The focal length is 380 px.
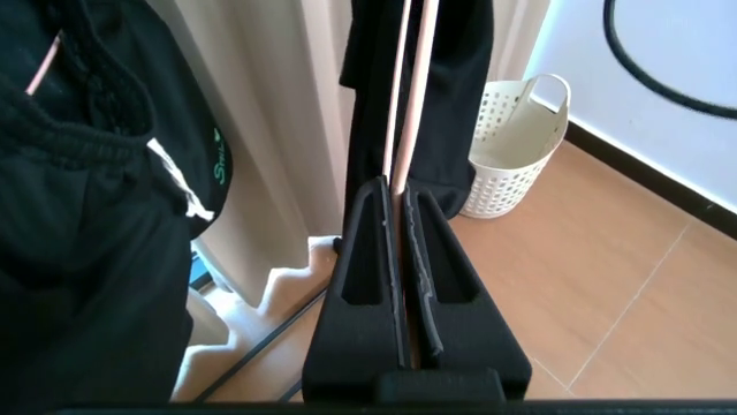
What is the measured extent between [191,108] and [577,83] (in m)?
1.38

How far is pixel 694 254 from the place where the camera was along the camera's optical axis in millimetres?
1255

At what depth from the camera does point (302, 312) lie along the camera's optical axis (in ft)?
3.91

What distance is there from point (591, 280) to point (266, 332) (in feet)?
3.45

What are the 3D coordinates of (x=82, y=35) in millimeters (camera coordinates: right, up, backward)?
(-242, 147, -324)

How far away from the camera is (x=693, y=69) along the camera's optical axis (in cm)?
111.4

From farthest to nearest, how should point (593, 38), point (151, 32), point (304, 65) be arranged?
1. point (593, 38)
2. point (304, 65)
3. point (151, 32)

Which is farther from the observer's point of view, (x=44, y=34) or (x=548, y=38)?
(x=548, y=38)

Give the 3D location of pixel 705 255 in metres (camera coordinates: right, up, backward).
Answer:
(1.134, -0.165, -1.250)

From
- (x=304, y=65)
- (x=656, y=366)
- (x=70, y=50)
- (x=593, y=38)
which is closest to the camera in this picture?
(x=70, y=50)

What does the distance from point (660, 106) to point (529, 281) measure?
0.72m

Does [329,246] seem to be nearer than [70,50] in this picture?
No

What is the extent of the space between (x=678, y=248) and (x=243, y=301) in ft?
4.82

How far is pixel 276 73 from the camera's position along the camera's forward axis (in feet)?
2.45

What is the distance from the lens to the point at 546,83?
4.180 ft

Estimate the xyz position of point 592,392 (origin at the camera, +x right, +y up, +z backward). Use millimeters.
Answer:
(625, -512, -1029)

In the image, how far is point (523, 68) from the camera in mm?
1492

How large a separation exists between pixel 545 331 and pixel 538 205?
47.0 cm

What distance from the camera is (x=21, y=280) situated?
244 mm

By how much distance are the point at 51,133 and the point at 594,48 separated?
4.977 ft

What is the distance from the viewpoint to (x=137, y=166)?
345 mm

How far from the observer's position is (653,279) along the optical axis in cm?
121.1

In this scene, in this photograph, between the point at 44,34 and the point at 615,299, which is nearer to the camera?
the point at 44,34
